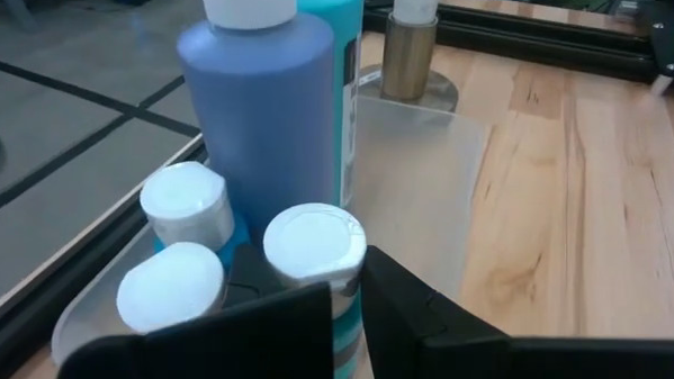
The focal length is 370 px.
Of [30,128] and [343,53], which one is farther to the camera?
[30,128]

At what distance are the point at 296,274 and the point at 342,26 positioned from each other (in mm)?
102

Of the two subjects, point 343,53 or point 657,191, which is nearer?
point 343,53

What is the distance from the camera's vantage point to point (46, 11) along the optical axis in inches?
104.66

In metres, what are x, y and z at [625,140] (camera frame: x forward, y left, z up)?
(0.299, -0.236, 0.040)

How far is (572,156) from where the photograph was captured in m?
0.284

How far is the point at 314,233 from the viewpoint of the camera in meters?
0.093

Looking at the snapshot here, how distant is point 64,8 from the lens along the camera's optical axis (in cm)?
271.9

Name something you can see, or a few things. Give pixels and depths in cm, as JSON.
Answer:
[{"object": "tall blue bottle", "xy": [264, 99], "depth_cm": 10.4}, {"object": "teal bottle", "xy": [313, 262], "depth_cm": 8.7}]

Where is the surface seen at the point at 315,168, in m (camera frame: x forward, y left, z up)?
(0.134, 0.008, 0.008)

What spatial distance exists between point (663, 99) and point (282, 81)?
1.328ft

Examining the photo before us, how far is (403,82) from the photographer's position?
11.67 inches

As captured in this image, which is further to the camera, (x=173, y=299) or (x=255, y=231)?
(x=255, y=231)

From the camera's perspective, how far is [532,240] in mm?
227

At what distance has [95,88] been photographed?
6.402 ft

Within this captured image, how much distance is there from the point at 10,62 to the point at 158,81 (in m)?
0.974

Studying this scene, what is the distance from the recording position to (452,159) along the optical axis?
0.922 feet

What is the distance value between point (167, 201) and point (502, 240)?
196 mm
